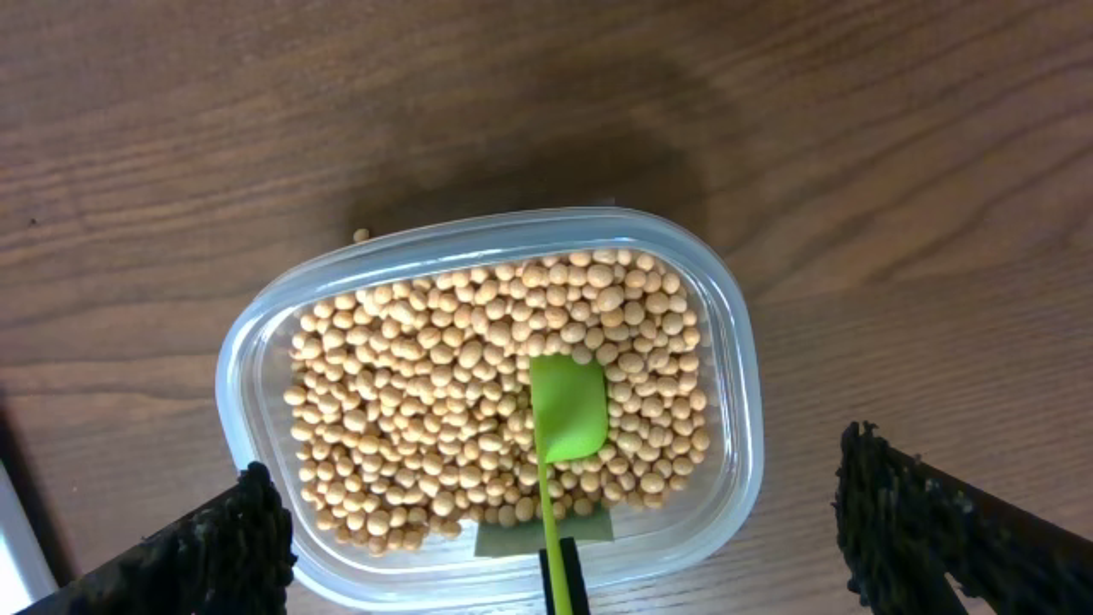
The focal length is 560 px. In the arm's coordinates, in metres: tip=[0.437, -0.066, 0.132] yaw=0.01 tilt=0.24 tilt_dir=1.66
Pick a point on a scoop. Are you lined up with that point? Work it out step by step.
Scoop: at (567, 383)
Going straight down, the gripper lands at: (547, 367)
Error right in the image ~ 0.007 m
Error up in the image ~ -0.005 m
Image right, in the arm's axes = (cos(yaw), sin(yaw)) = (cos(0.01), sin(0.01)) = (1.000, 0.010)
Image up, in the arm's axes = (-sin(yaw), cos(yaw)) = (-0.010, 1.000)
Move = error right * image right + error up * image up = 0.007 * (1.000, 0.010) + (-0.005) * (-0.010, 1.000) = (0.007, -0.005) m
New position = tip + move = (0.437, -0.066) + (0.007, -0.005) = (0.444, -0.071) m
Length of the move = sqrt(0.007**2 + (-0.005)**2) = 0.009 m
Lined up (within 0.02 m)? 0.009 < 0.02, so yes
